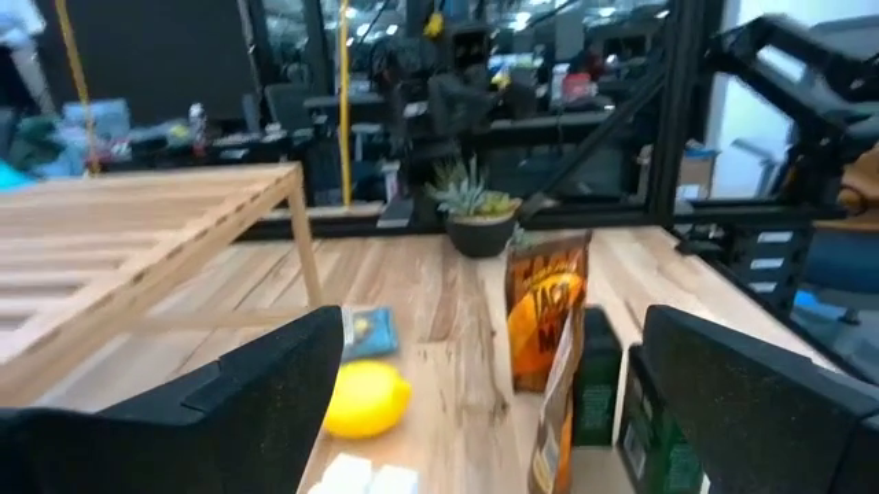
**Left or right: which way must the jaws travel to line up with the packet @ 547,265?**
It's right for the packet @ 547,265.

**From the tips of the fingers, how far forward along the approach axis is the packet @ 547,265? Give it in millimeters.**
229 mm forward.

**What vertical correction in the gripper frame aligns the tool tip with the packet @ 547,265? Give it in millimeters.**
It's 73 mm down.

